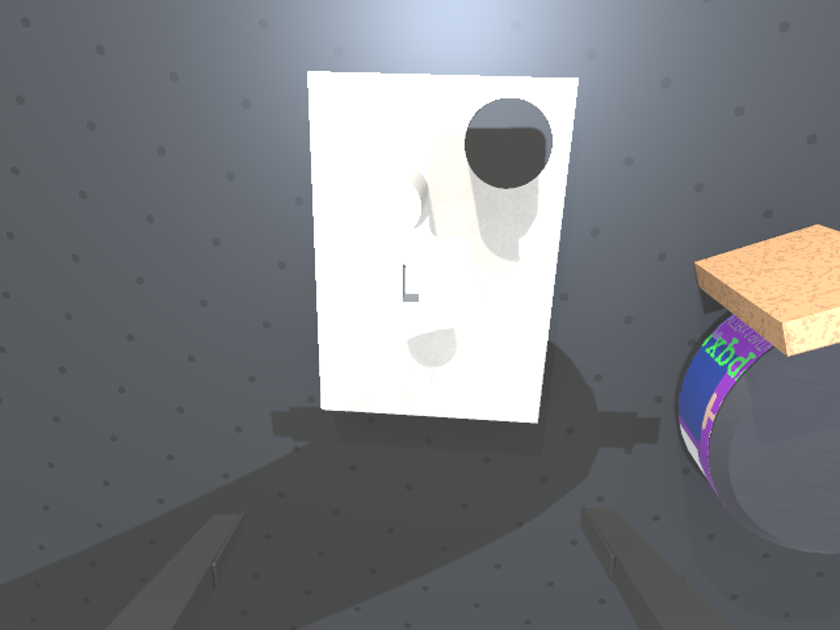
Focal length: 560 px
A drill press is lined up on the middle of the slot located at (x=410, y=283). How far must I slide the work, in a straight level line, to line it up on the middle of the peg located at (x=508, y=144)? About 5.2 cm
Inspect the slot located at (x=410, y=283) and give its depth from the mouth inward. About 0.9 cm
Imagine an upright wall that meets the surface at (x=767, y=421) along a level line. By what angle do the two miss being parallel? About 90°
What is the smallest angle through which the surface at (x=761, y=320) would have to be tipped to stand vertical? About 0°
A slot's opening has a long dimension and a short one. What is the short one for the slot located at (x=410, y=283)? About 0.5 cm
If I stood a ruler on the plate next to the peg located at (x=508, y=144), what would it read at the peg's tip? About 1.4 cm
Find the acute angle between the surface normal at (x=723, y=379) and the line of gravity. About 90°
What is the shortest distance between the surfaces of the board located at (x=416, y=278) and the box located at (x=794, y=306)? About 4.6 cm
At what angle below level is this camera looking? About 69°
